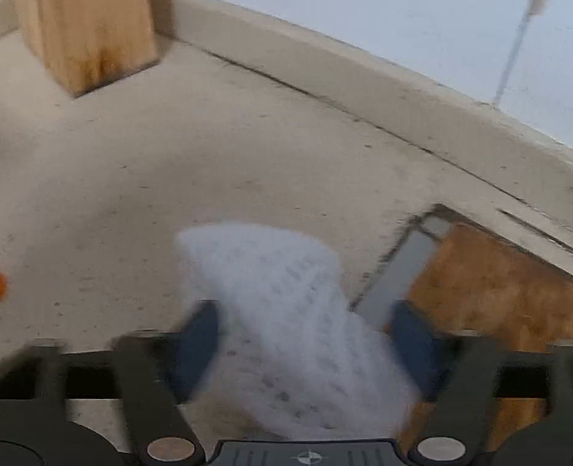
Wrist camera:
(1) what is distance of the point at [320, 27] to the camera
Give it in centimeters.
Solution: 28.7
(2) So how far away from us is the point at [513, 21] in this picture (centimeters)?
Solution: 20.6
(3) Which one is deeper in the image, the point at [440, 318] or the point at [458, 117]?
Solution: point at [458, 117]
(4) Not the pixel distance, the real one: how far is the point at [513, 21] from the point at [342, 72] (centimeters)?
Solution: 11.4
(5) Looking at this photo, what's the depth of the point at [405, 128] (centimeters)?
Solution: 27.4
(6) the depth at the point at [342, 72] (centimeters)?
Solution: 28.0
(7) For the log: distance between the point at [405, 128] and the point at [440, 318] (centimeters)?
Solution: 14.6
